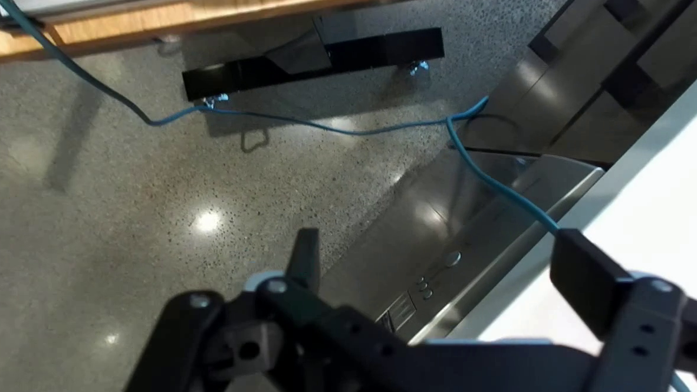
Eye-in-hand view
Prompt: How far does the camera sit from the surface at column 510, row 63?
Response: Around 44.9 in.

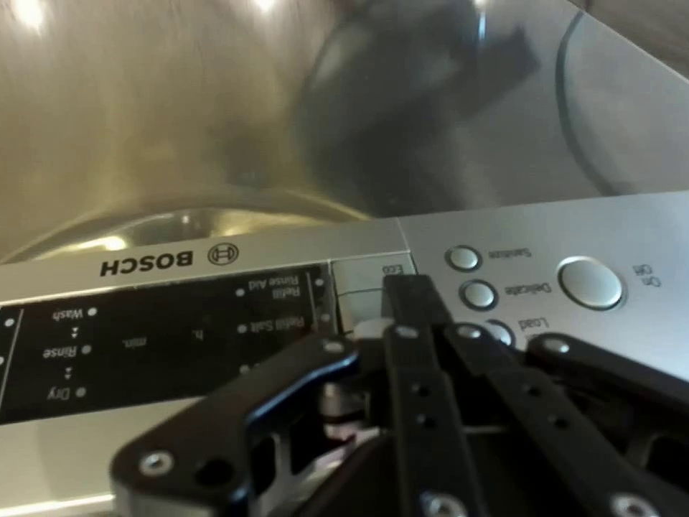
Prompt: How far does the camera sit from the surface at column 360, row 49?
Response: Around 15.2 in.

